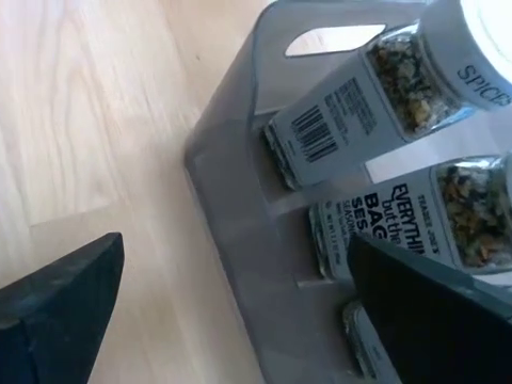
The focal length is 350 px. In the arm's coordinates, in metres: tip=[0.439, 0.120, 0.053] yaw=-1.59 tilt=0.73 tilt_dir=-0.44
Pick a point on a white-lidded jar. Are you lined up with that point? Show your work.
White-lidded jar: at (456, 64)
Where the gripper would land, going straight down: (184, 266)
Error right in the image ≈ 0.056 m
Error up in the image ≈ 0.054 m
Image right, in the arm's axes = (cos(yaw), sin(yaw)) = (cos(-1.59), sin(-1.59)) = (-0.019, -1.000)
Image up, in the arm's axes = (-sin(yaw), cos(yaw)) = (1.000, -0.019)
Move = error right · image right + error up · image up = 0.056 · (-0.019, -1.000) + 0.054 · (1.000, -0.019) = (0.053, -0.057) m
Goal = tip + move = (0.439, 0.120) + (0.053, -0.057) = (0.492, 0.063) m
Length of the move = √(0.053² + (-0.057)²) = 0.078 m
Lined up (within 0.02 m)? 0.078 ≥ 0.02, so no
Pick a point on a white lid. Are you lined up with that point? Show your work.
White lid: at (483, 41)
Where the gripper would land, going straight down: (184, 266)
Error right in the image ≈ 0.058 m
Error up in the image ≈ 0.058 m
Image right, in the arm's axes = (cos(yaw), sin(yaw)) = (cos(-1.59), sin(-1.59)) = (-0.019, -1.000)
Image up, in the arm's axes = (-sin(yaw), cos(yaw)) = (1.000, -0.019)
Move = error right · image right + error up · image up = 0.058 · (-0.019, -1.000) + 0.058 · (1.000, -0.019) = (0.057, -0.059) m
Goal = tip + move = (0.439, 0.120) + (0.057, -0.059) = (0.496, 0.061) m
Length of the move = √(0.057² + (-0.059)²) = 0.082 m
Lined up (within 0.02 m)? 0.082 ≥ 0.02, so no
